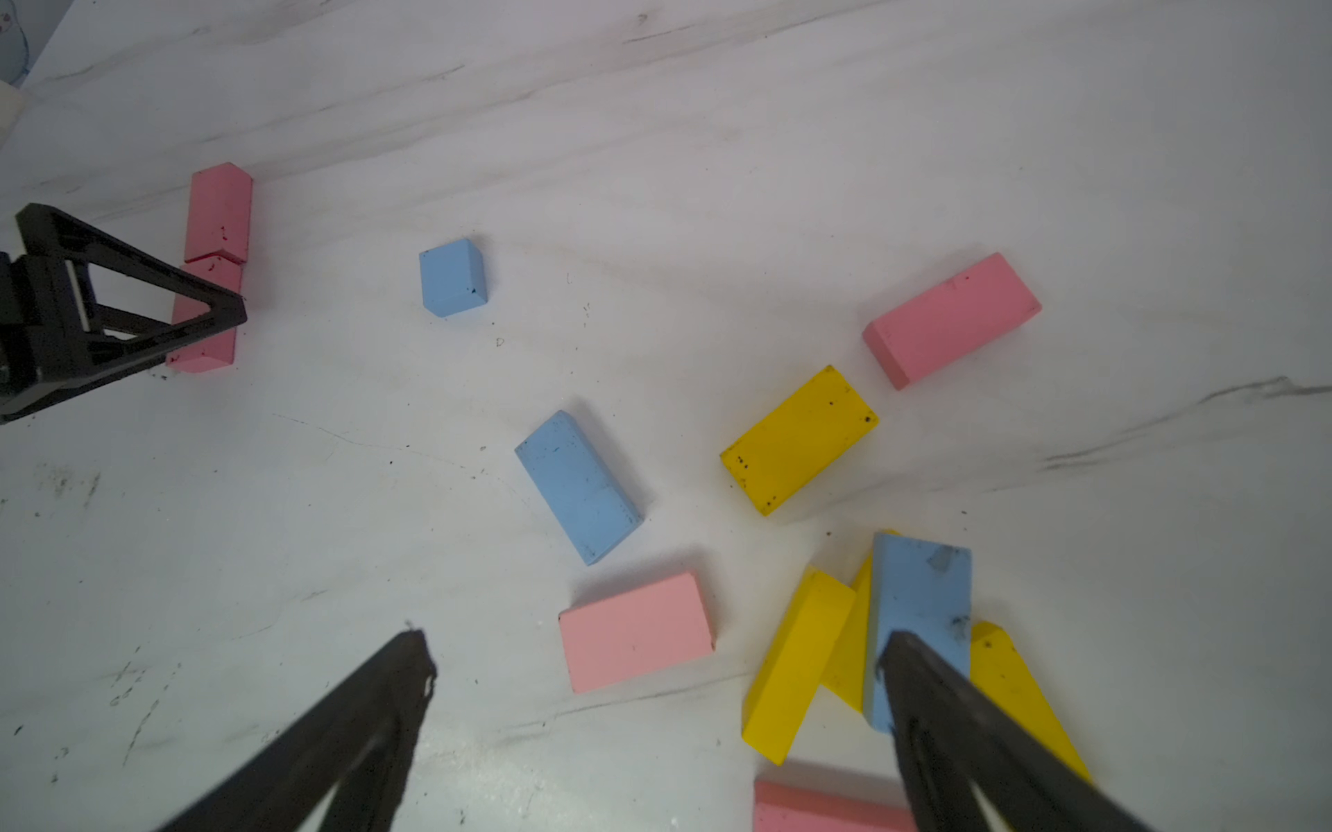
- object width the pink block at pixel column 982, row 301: 3.0 cm
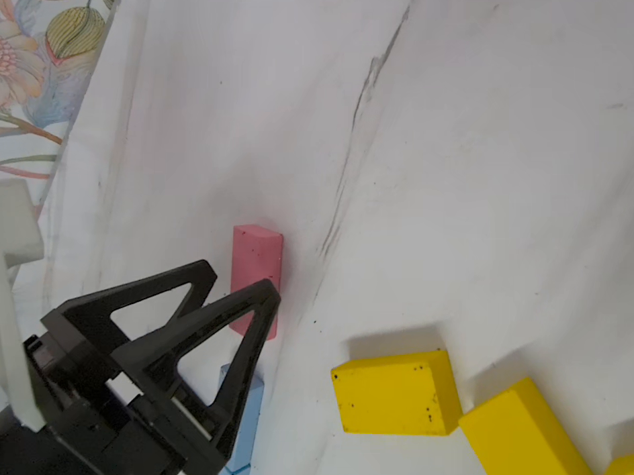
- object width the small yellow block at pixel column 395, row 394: 3.3 cm
